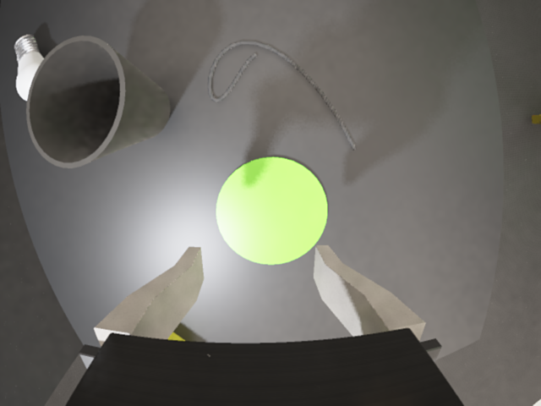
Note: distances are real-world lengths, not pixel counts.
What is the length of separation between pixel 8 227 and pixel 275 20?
577 mm

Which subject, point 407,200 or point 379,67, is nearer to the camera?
point 379,67

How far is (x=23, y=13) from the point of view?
177mm

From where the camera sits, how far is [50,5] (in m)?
0.180

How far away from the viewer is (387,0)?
0.200 m

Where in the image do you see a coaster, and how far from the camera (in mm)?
(271, 211), 243 mm

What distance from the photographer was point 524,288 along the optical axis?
4.455 feet

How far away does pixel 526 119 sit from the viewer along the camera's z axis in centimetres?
105.9

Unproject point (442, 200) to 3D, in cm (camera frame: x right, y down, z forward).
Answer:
(18.0, -0.3, 25.2)

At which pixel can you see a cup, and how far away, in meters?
(90,103), 0.172 meters

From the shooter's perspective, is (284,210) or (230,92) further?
(284,210)

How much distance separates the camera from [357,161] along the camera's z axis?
0.239 m

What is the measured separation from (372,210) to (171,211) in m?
0.188

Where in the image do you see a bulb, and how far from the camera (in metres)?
[26,63], 0.165 metres

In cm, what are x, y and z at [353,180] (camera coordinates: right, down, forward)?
(7.5, -2.0, 24.3)

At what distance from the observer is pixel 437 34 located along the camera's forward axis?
0.683ft

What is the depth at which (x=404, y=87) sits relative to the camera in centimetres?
22.3

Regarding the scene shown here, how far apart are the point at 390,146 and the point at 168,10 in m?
0.241

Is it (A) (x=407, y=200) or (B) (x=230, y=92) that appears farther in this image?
(A) (x=407, y=200)

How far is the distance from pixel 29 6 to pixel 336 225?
433 millimetres
